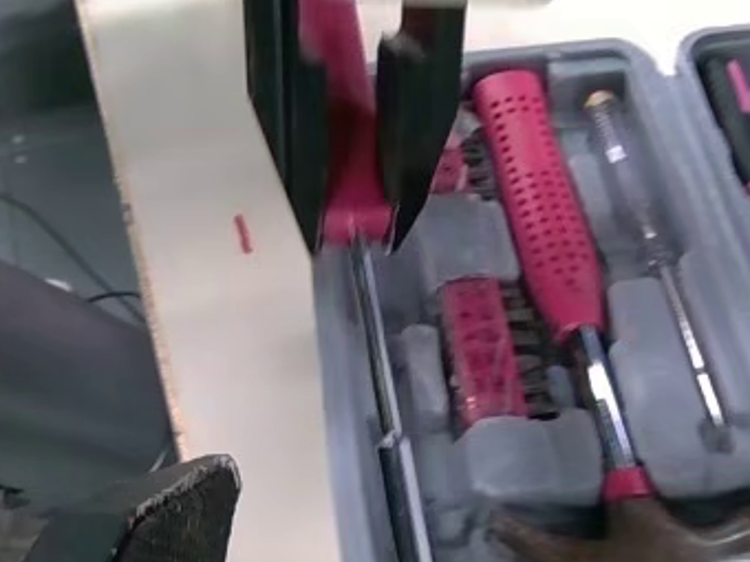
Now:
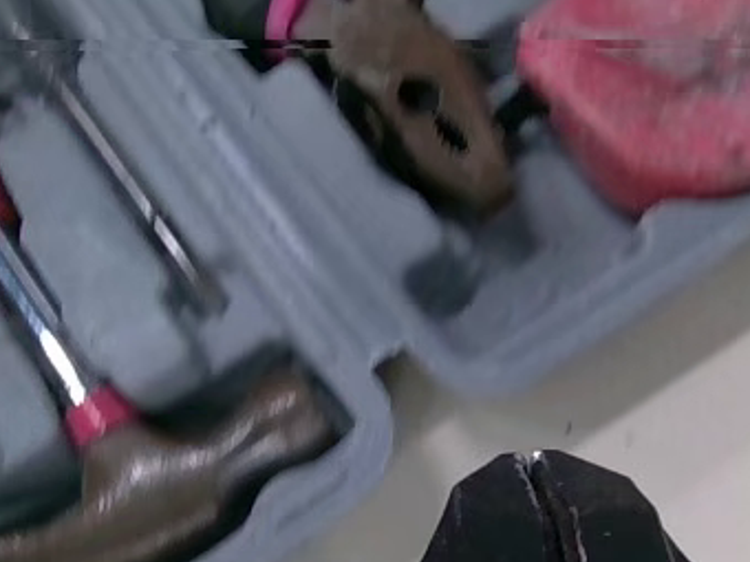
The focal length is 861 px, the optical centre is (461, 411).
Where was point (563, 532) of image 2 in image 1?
on the gripper
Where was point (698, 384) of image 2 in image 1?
out of view
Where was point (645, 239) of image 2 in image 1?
out of view
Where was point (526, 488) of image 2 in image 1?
on the gripper
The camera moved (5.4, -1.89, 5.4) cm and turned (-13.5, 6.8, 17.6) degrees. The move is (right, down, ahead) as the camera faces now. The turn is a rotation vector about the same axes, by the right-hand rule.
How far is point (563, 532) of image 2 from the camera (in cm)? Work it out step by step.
In image 1: it moves with the camera, so can't triangulate
Depth by eye ~ 7.5 cm
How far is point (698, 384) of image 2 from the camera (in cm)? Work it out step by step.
In image 1: out of view, so can't triangulate
Depth by eye ~ 16.5 cm
